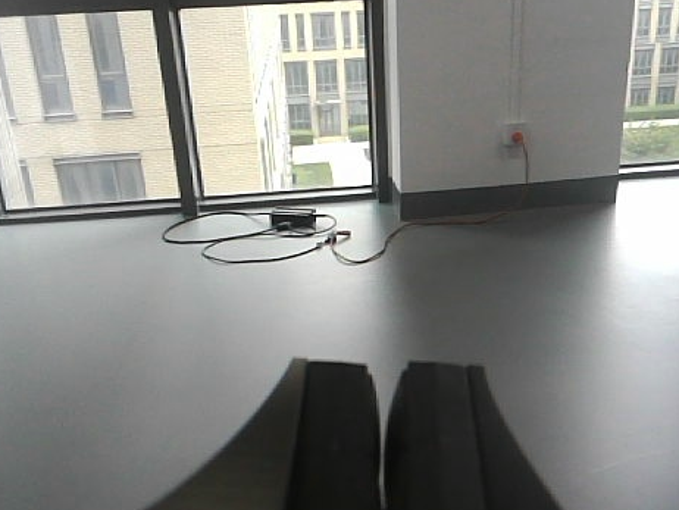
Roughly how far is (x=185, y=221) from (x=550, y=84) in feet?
4.967

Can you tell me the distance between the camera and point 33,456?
1.608 m

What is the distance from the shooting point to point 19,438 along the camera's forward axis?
1.670 m

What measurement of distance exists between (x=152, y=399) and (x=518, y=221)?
1542mm

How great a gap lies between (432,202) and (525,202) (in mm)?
364

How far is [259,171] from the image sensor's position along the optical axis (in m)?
3.067

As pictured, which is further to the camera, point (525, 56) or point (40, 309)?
point (525, 56)

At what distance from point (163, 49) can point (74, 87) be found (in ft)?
1.335

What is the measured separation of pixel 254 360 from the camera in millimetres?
1906

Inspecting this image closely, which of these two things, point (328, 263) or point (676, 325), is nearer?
point (676, 325)

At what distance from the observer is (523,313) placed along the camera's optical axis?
2.043 metres

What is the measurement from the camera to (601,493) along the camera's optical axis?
1.372m

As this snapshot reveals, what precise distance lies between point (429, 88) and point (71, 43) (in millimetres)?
1405

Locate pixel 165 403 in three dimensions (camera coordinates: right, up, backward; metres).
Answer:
(-0.415, -0.355, -1.758)

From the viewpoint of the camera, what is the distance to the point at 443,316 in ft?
6.749

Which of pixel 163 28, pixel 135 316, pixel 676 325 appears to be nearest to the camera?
pixel 676 325

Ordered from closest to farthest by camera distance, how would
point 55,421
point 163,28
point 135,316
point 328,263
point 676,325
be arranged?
point 55,421 → point 676,325 → point 135,316 → point 328,263 → point 163,28

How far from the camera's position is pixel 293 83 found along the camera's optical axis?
9.662 ft

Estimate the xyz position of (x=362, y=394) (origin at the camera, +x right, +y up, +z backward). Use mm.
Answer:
(4, -22, -113)

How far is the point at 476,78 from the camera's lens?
2637 millimetres

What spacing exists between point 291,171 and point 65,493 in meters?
1.823

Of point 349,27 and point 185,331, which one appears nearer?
point 185,331

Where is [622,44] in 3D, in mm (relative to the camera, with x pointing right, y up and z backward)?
(1033, 768, -2628)
